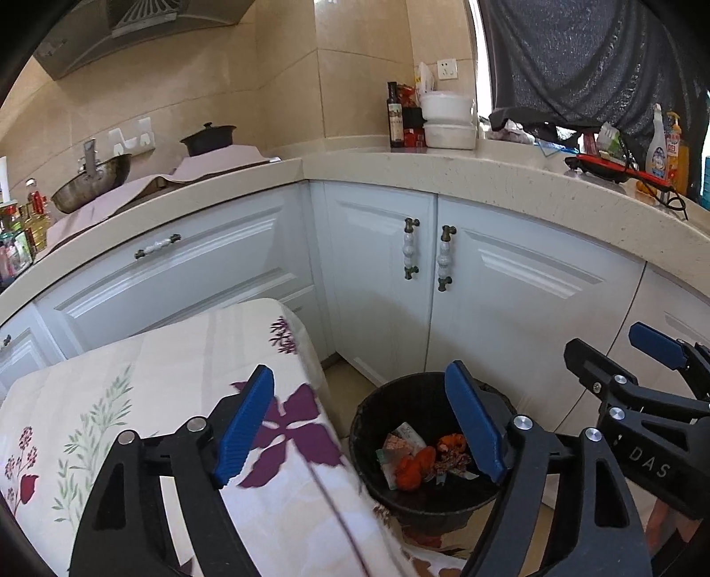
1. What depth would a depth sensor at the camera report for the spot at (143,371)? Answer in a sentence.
The camera sees the spot at (143,371) at a depth of 26.7 cm.
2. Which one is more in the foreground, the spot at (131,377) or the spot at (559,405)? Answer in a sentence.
Comparing the spot at (131,377) and the spot at (559,405), the smaller distance from the camera belongs to the spot at (131,377).
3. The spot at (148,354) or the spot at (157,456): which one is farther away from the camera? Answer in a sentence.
Depth comparison of the spot at (148,354) and the spot at (157,456): the farther is the spot at (148,354).
